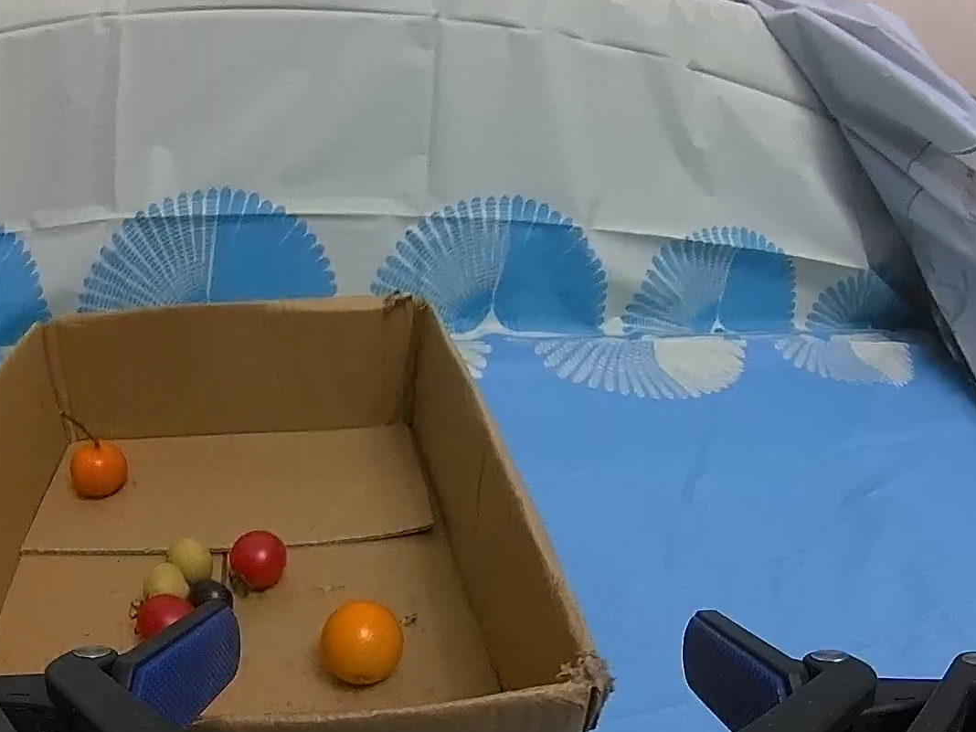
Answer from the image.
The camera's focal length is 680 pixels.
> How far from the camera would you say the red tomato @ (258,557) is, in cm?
The camera is 35.6 centimetres from the red tomato @ (258,557).
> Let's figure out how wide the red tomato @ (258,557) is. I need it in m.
About 0.032 metres, judging by the image.
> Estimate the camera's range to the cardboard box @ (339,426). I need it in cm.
It's roughly 50.9 centimetres from the lens.
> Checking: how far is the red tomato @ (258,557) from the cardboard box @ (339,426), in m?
They're about 0.172 metres apart.
